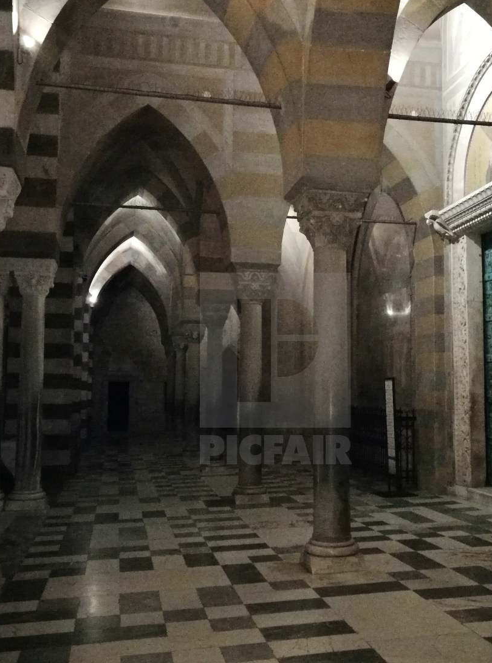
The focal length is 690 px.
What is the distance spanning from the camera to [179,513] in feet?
27.0

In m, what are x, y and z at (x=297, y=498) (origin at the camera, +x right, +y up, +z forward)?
(0.70, -2.25, 9.31)

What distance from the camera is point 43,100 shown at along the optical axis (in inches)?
332

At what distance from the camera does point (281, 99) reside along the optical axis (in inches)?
241

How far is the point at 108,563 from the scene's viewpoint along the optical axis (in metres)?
5.88

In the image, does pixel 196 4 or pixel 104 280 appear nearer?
pixel 196 4

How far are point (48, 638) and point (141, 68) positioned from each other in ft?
26.1

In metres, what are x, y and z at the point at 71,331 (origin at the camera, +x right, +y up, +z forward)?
(-3.11, 0.00, 12.51)

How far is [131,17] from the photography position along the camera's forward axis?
9.73 m

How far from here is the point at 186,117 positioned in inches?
393

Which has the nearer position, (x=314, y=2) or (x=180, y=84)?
(x=314, y=2)

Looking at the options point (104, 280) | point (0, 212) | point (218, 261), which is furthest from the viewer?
point (104, 280)

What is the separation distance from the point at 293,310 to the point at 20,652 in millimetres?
13179

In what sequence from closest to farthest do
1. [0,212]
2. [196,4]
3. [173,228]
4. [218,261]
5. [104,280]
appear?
[0,212] < [196,4] < [218,261] < [173,228] < [104,280]

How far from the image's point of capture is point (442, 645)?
3.85 m

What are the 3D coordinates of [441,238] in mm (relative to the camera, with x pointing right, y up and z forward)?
(2785, 1320, 9739)

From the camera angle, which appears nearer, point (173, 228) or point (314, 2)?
point (314, 2)

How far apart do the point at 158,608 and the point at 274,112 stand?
4304mm

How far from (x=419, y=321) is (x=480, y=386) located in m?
1.43

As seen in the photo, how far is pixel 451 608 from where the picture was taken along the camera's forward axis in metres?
4.51

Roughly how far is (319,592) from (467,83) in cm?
708

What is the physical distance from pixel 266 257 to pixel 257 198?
85 cm

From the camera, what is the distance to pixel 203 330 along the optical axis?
14772mm
